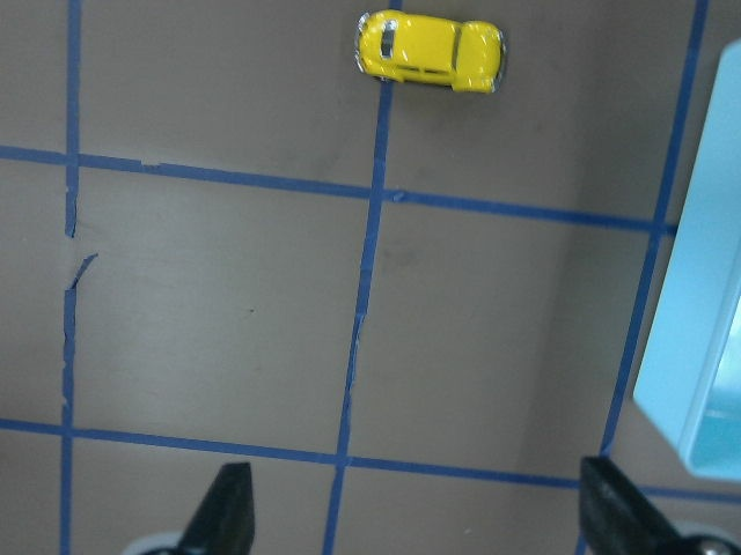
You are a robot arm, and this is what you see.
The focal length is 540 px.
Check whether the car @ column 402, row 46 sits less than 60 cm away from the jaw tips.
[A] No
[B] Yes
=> [B]
